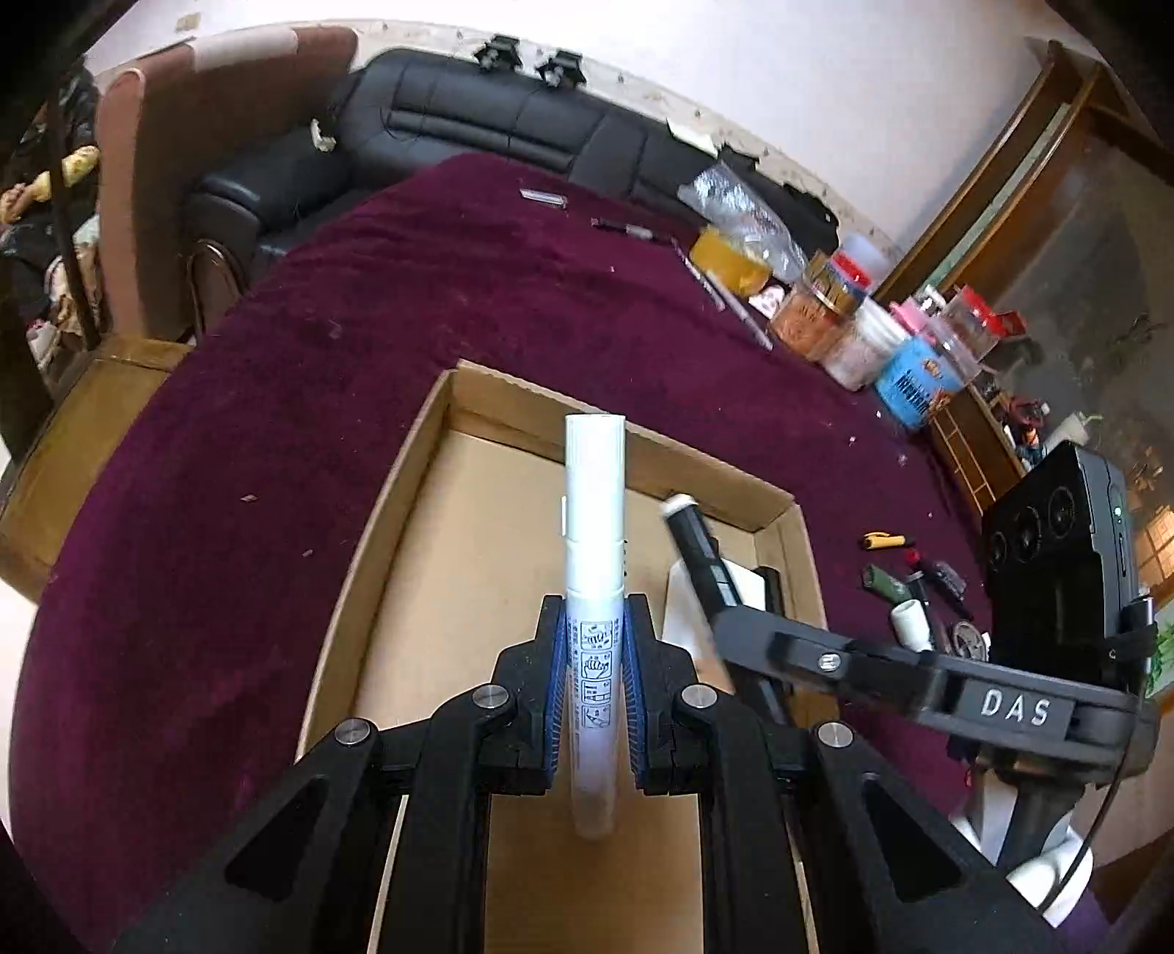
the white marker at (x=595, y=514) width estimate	1.4 centimetres
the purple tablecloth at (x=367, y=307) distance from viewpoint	22.6 centimetres
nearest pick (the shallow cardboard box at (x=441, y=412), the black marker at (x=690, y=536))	The black marker
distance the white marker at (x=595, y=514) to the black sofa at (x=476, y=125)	139.8 centimetres
